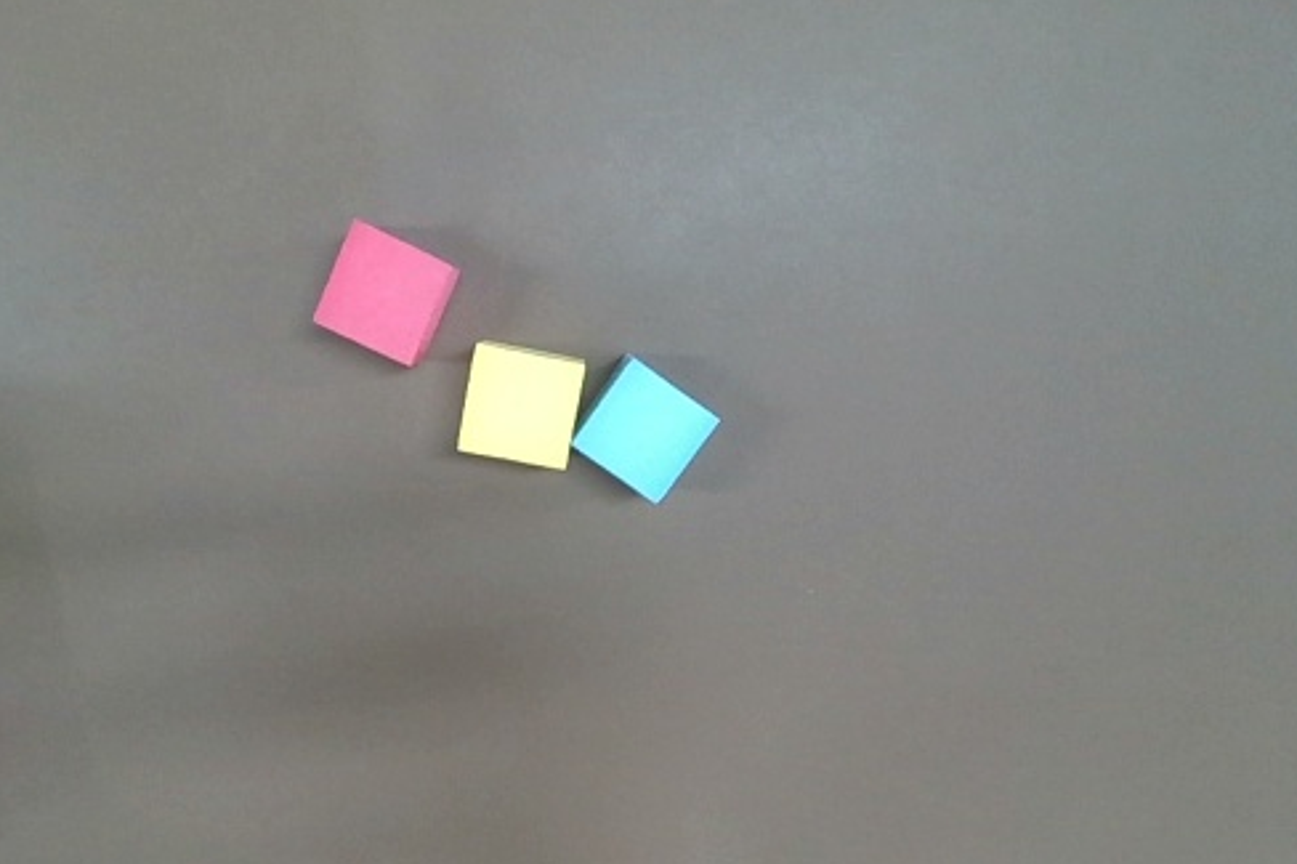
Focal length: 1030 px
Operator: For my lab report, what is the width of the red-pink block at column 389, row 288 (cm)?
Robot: It's about 6.3cm across.
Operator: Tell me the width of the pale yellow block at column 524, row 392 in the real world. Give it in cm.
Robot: That'd be about 6.2cm.
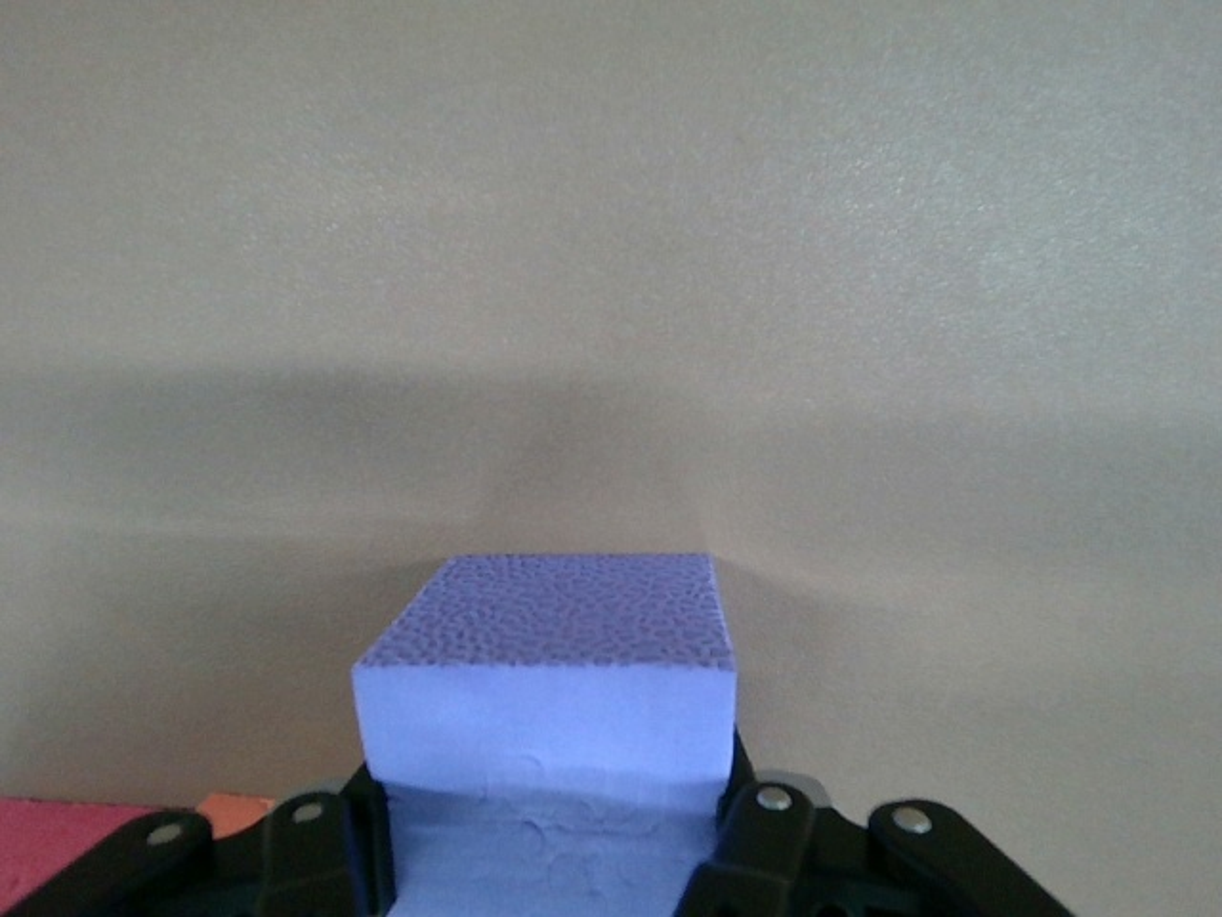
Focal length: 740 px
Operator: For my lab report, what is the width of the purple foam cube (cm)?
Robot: It's about 5.8cm across.
